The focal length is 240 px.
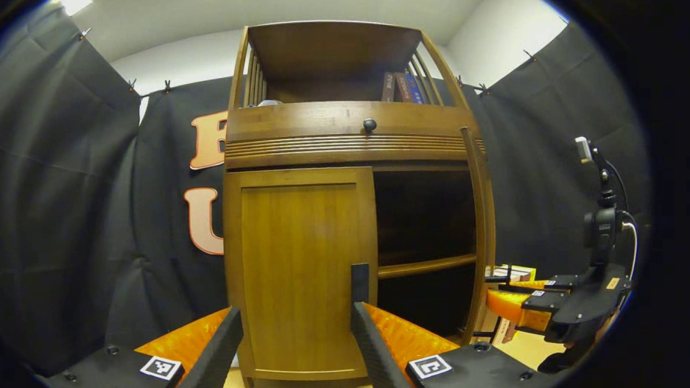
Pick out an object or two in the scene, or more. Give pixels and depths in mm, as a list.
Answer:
- wooden shoe cabinet [342,139]: 443 mm
- shelf [426,266]: 419 mm
- drawer knob [370,125]: 436 mm
- dark upright handle [359,283]: 372 mm

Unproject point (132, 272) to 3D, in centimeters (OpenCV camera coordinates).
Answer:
(-84.4, 36.8, 61.6)

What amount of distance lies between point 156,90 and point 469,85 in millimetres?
1823

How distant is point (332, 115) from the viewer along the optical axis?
0.46 meters

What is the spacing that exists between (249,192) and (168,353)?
364 mm

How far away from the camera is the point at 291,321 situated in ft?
1.22

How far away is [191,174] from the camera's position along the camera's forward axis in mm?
840

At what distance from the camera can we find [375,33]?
64.1 centimetres

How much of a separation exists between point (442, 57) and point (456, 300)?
2.660ft

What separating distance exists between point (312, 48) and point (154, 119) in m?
0.88

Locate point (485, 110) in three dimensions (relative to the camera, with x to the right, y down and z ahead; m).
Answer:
(0.814, -0.517, 1.074)

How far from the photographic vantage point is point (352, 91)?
889 mm

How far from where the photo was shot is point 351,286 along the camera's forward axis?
37.4 centimetres

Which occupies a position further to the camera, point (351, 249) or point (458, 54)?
point (458, 54)

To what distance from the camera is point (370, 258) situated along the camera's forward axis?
413 millimetres

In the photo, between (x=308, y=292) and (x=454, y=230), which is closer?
(x=308, y=292)

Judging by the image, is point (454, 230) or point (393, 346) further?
point (454, 230)

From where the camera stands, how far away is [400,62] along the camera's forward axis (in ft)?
2.59
